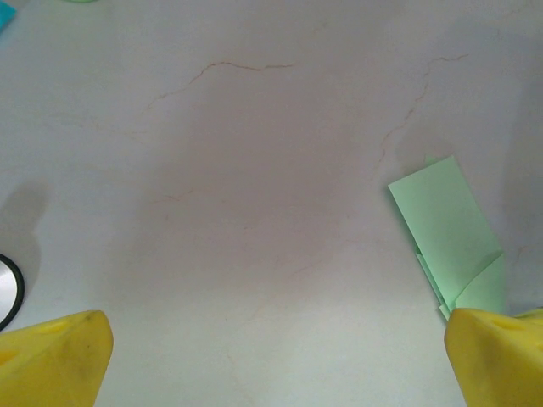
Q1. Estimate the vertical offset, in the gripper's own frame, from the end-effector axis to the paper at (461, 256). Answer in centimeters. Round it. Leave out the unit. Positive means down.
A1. 9

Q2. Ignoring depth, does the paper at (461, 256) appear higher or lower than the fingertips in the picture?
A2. higher

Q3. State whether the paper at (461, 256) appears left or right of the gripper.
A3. right

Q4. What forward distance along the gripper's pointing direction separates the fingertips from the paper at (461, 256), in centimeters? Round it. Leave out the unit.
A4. 17

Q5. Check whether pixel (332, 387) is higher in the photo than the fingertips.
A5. no

